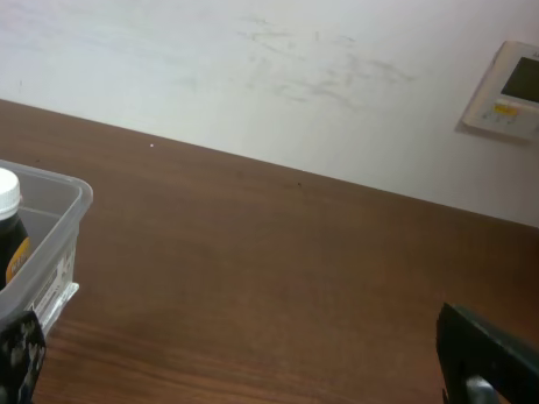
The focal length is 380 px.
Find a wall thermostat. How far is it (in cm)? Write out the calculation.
Position in the image: (537, 78)
Edge pixels: (516, 136), (538, 48)
Size in the image = √((538 - 516)² + (136 - 48)²) = 91 px
Real size ≈ 13.4 cm
Distance from the camera = focal length · real size / size in the image = 380 · 13.4 / 91 = 56.0 cm
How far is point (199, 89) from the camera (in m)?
0.604
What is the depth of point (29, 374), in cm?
8.5
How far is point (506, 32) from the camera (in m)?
0.541
